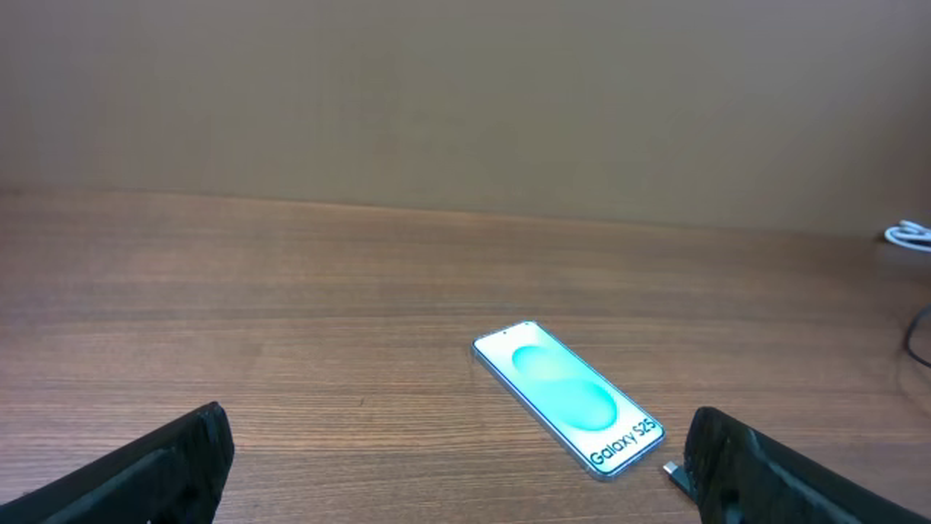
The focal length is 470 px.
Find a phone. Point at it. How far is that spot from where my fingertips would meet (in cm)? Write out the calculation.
Where the fingertips would meet: pixel (461, 430), depth ≈ 9.5 cm
Phone: pixel (600, 424), depth ≈ 32.7 cm
Forward = object depth − fingertip depth = 32.7 − 9.5 = 23.2 cm
Right of the fingertips ≈ 9.4 cm
Down from the fingertips ≈ 7.8 cm
Straight-line distance = √(forward² + right² + down²) = √(23.2² + 9.4² + 7.8²) = 26.2 cm
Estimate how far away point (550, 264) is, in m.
0.54
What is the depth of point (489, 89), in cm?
55.5
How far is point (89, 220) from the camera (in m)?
0.49
